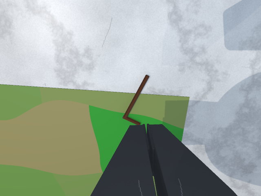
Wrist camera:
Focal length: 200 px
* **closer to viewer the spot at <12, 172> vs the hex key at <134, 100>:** The hex key at <134, 100>.
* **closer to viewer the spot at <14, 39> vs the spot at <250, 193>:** The spot at <14, 39>.
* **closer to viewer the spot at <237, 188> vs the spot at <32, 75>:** The spot at <32, 75>.
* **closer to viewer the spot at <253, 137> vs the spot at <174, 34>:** The spot at <174, 34>.
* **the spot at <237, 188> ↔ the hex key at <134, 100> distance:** 13.5 centimeters.
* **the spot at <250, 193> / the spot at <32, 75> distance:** 22.7 centimeters.
